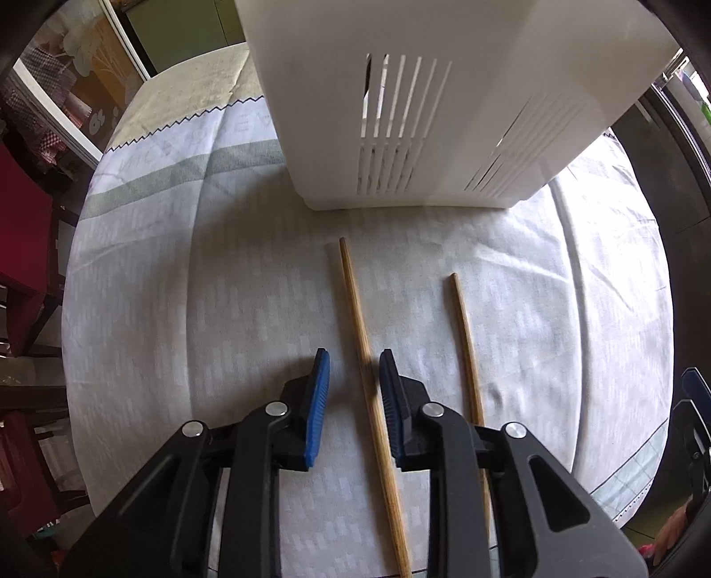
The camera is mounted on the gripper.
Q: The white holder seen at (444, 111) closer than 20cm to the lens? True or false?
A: true
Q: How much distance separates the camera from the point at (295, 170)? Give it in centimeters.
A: approximately 10.4cm
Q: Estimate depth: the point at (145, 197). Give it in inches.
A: approximately 5.7in
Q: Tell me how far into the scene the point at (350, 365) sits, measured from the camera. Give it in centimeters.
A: approximately 12.8cm
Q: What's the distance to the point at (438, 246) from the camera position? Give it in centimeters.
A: approximately 14.0cm
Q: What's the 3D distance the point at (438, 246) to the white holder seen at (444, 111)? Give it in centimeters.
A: approximately 7.9cm
